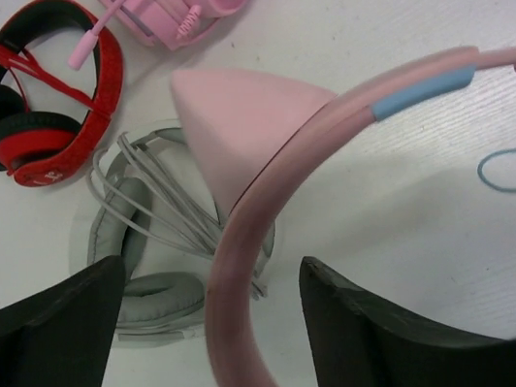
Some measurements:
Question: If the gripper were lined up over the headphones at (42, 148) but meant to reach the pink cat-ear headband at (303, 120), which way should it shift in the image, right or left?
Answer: Right

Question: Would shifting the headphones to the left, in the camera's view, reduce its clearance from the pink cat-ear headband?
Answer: No

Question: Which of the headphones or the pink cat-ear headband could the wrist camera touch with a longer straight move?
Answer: The headphones

